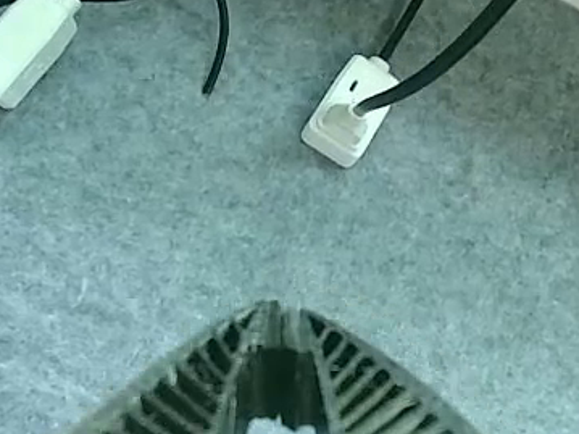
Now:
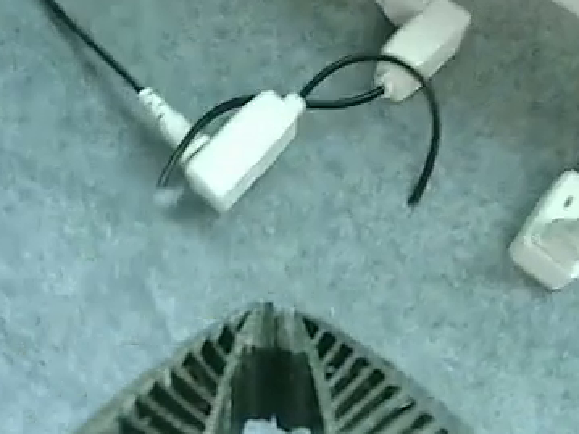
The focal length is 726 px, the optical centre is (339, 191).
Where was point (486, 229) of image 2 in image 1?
[281, 114]
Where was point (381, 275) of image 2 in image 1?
[176, 163]
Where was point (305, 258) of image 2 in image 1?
[99, 151]
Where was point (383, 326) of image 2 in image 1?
[178, 210]
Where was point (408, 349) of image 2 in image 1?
[202, 228]
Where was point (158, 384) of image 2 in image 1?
on the gripper
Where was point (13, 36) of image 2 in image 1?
out of view
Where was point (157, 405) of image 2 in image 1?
on the gripper
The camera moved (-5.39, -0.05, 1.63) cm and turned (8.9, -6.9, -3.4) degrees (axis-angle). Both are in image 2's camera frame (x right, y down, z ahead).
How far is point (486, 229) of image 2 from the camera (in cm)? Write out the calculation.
Same point in image 1: (281, 114)
Lens distortion: small
Without the rotation = (281, 114) rotated by (-8.9, 6.9, 3.4) degrees = (370, 227)
Shift in x = 370 − 486 = -116 px
Pixels from centre = 370 − 339 = 31 px
Depth = (focal length × move right − pixels from centre × move ahead) ÷ shift = (726 × (-5.39) − 31 × 1.63) ÷ (-116) = (-3913.14 − 50.53) ÷ (-116) = -3963.67 ÷ (-116) = 34.2 cm
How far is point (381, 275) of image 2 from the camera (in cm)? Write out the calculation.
Same point in image 1: (176, 163)
Lens distortion: small
Without the rotation = (176, 163) rotated by (-8.9, 6.9, 3.4) degrees = (264, 269)
Shift in x = 264 − 381 = -117 px
Pixels from centre = 264 − 339 = -75 px
Depth = (focal length × move right − pixels from centre × move ahead) ÷ shift = (726 × (-5.39) − (-75) × 1.63) ÷ (-117) = (-3913.14 − (-122.25)) ÷ (-117) = -3790.89 ÷ (-117) = 32.4 cm
